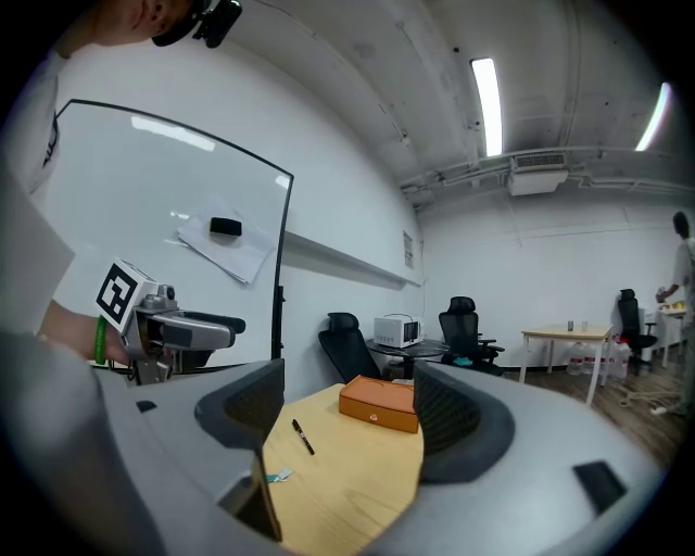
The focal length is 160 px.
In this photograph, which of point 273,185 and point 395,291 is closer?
point 273,185

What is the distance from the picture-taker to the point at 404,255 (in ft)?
7.374

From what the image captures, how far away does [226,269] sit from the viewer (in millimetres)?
497

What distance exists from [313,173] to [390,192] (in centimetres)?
145.6

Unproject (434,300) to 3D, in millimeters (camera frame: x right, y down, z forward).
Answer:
(1555, 331, 2708)

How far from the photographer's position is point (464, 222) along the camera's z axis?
250.9 centimetres

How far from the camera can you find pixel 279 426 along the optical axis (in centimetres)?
35.1

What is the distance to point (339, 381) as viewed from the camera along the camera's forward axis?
4.237 feet

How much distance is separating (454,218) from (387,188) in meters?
1.560

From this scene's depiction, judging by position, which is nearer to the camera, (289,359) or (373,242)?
(289,359)

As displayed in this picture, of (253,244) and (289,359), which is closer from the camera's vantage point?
(253,244)

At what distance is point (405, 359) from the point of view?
1408mm

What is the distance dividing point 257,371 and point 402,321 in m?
1.348

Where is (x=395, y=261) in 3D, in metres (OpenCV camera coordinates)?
(0.605, -0.256, 1.995)

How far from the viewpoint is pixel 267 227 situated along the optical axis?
2.064ft

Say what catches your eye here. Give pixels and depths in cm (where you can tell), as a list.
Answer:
- case (380, 402): 39.9 cm
- pen (302, 436)

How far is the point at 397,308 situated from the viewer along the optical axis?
2279 millimetres

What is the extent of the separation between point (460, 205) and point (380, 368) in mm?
3102
